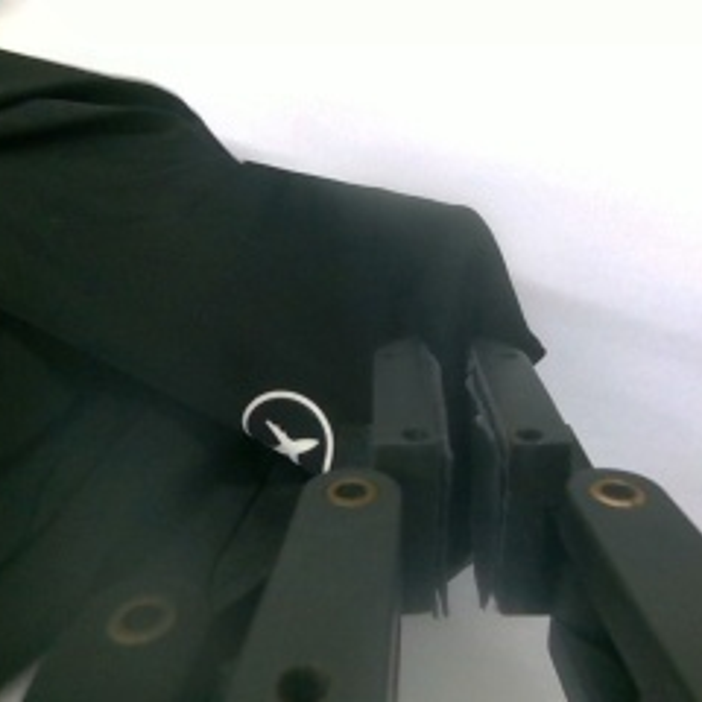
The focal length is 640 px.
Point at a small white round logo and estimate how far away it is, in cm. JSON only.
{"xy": [282, 416], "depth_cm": 14.1}
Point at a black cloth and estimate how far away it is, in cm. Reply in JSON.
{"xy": [162, 282], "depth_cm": 17.2}
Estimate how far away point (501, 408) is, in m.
0.09
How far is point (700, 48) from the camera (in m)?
0.26
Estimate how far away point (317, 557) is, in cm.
6.1
